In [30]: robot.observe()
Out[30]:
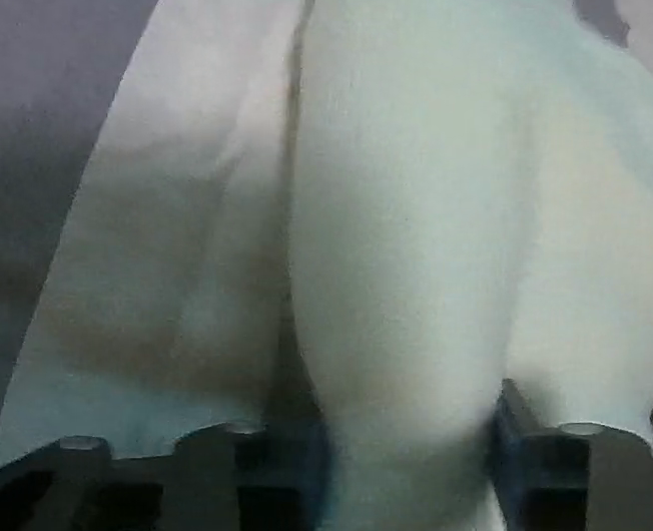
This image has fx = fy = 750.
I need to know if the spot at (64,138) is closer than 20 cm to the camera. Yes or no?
Yes.
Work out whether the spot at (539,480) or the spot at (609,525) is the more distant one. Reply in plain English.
The spot at (539,480), it's more distant.
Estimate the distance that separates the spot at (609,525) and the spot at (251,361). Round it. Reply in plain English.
approx 9 cm
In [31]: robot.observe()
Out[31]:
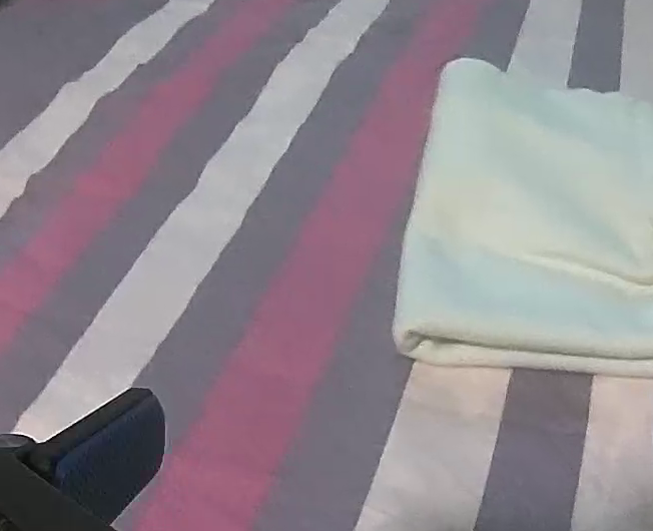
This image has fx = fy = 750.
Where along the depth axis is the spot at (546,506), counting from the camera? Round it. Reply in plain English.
The depth is 35 cm.
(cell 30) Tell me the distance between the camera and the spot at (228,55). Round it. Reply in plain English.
The spot at (228,55) sits about 17 cm away.
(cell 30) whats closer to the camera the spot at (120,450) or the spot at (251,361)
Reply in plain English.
The spot at (120,450), it seems.
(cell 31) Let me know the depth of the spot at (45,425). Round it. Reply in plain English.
The depth is 41 cm.
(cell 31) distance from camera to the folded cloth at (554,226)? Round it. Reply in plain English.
Estimated at 46 cm.
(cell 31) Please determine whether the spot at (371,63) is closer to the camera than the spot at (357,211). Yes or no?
No.
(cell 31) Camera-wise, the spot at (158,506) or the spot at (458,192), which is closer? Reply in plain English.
The spot at (158,506) is nearer.
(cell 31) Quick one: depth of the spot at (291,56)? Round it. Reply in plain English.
Close to 69 cm.
